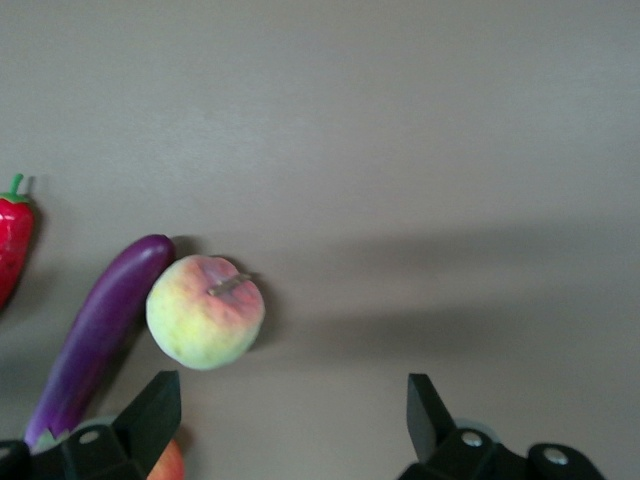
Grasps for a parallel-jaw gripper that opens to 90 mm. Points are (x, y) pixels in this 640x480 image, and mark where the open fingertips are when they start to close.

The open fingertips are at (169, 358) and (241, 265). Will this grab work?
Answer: Yes

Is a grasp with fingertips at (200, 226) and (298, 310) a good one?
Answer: No

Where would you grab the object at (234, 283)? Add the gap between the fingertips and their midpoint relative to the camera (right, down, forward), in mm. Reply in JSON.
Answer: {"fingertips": [[162, 265], [249, 356]], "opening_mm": 90, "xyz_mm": [-83, 50, 275]}

